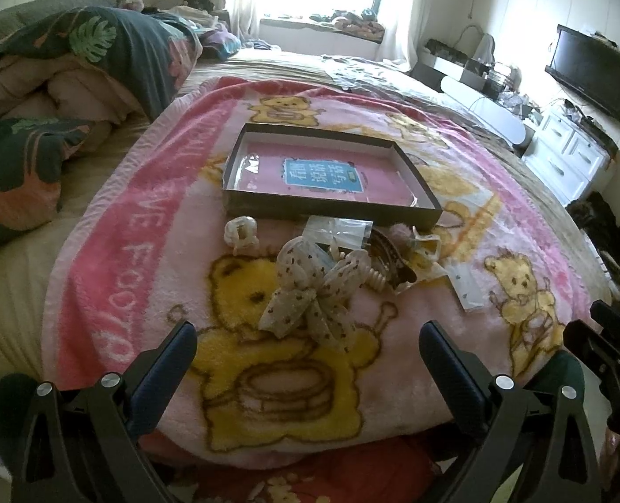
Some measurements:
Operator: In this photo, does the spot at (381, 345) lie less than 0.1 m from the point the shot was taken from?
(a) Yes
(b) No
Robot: b
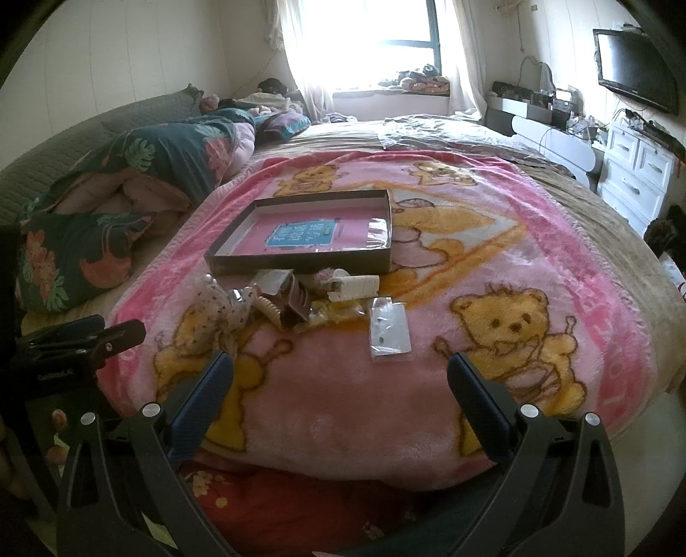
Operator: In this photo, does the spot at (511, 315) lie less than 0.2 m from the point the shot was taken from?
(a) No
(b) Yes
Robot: a
